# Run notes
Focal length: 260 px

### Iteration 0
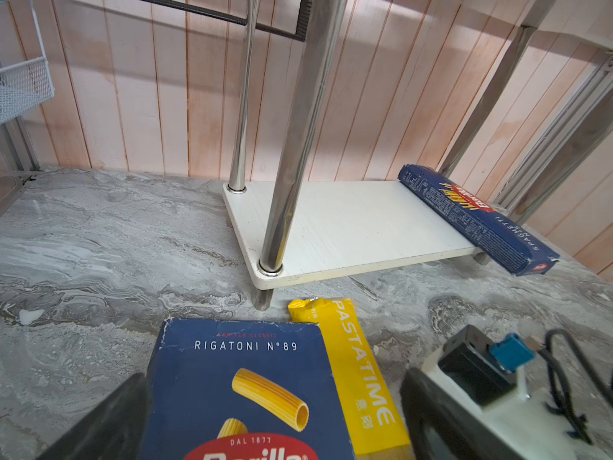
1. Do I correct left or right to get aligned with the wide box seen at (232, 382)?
left

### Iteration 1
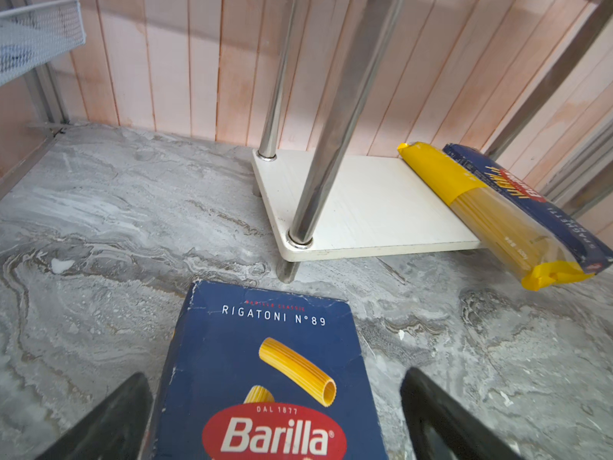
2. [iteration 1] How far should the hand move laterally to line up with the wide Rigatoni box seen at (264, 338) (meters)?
left: 0.006

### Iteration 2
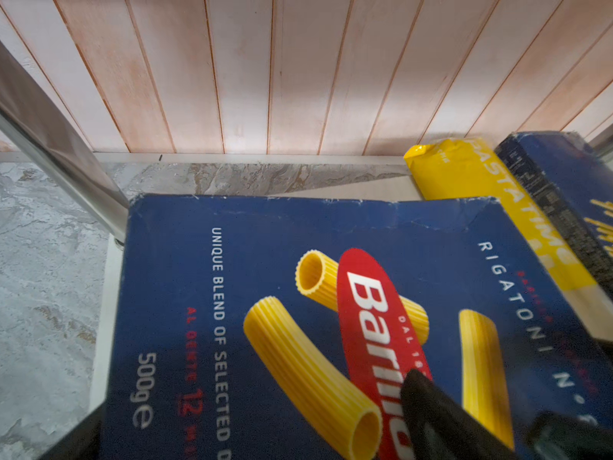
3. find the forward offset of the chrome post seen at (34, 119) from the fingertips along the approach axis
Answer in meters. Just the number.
0.070
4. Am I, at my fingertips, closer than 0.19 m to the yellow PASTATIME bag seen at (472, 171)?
nope
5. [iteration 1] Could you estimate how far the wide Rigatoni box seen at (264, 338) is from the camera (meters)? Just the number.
0.197
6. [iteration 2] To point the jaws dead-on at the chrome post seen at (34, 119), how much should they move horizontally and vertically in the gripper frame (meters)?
left: 0.110, up: 0.080
